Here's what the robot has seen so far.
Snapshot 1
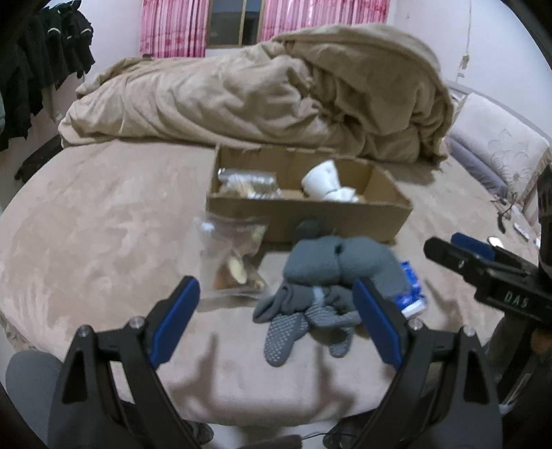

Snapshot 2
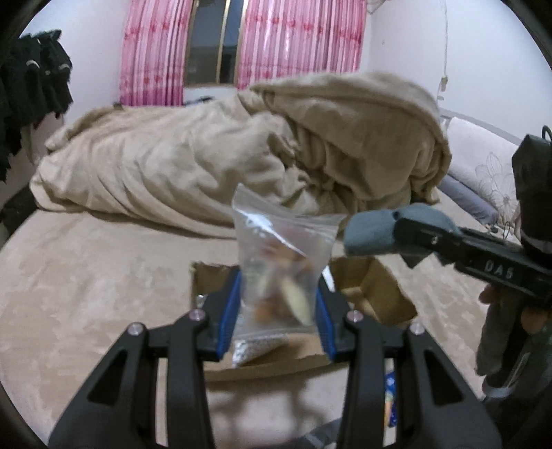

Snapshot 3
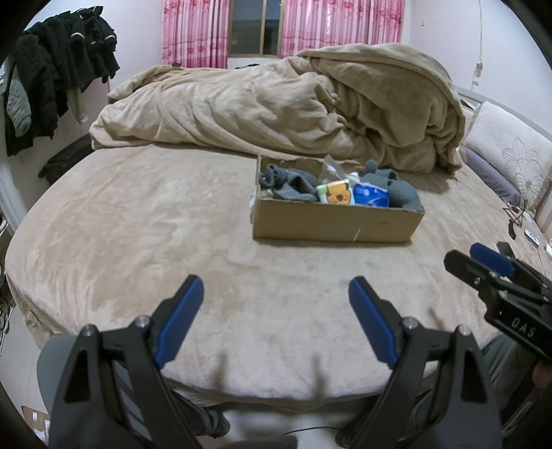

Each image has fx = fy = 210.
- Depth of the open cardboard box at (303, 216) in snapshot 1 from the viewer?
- The camera is 21.5 cm from the open cardboard box at (303, 216) in snapshot 1.
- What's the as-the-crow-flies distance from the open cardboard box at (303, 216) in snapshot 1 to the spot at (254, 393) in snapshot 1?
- Around 17.6 cm, point to point.
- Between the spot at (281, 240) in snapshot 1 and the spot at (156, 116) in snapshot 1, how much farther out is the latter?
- Roughly 15.1 cm farther from the camera.
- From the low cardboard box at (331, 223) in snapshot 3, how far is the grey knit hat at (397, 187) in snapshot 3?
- Close to 13.8 cm.
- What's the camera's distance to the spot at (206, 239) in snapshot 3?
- Estimated at 27.1 cm.
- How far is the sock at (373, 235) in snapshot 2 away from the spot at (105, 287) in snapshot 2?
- Roughly 35.8 cm in a straight line.
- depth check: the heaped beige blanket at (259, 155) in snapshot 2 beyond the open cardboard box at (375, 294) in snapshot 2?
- yep
